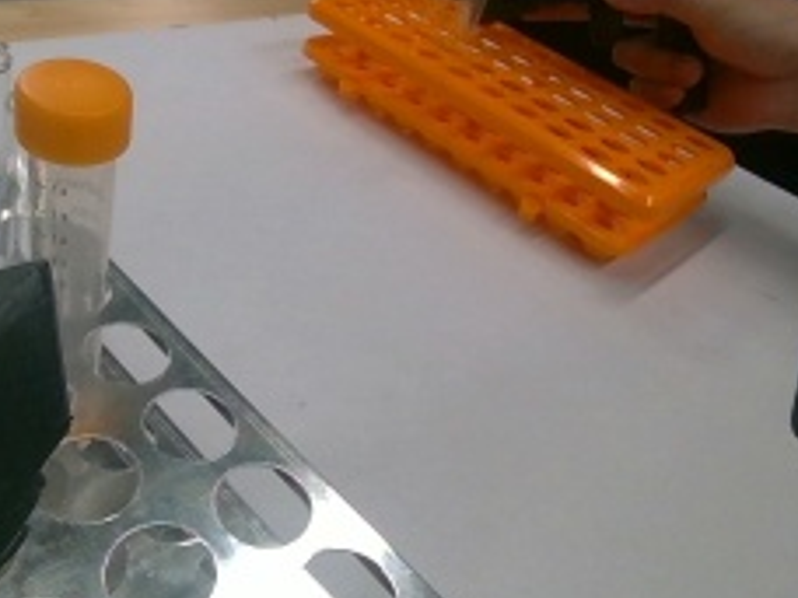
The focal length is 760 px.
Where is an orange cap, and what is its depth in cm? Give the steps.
Pixel: (75, 96)
Endpoints: (15, 111), (131, 111)
Size in the image = 131 - 15 = 116 px
Actual size ~ 2.0 cm
Depth = focal length * actual size / size in the image = 760 * 2.0 / 116 = 13.1 cm
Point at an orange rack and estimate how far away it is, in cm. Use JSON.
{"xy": [603, 169], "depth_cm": 36.9}
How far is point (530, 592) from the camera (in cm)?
23.0
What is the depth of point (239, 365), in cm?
27.3
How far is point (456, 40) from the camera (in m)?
0.458
